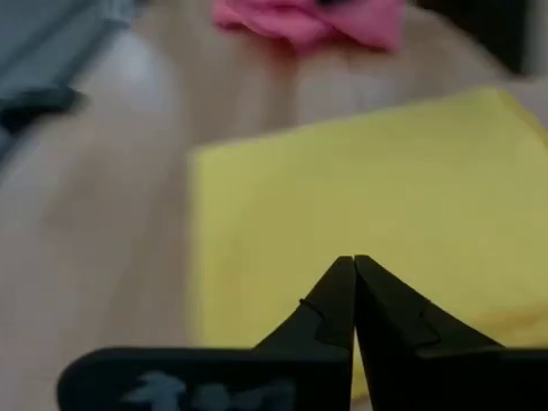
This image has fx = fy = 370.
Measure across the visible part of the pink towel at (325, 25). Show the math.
Physical size ~ 16.7 cm
Opposite edges: (219, 25), (399, 25)
Size in pixels = 399 - 219 = 180 px
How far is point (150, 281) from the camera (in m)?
0.173
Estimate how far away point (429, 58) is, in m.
0.302
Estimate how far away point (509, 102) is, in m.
0.253
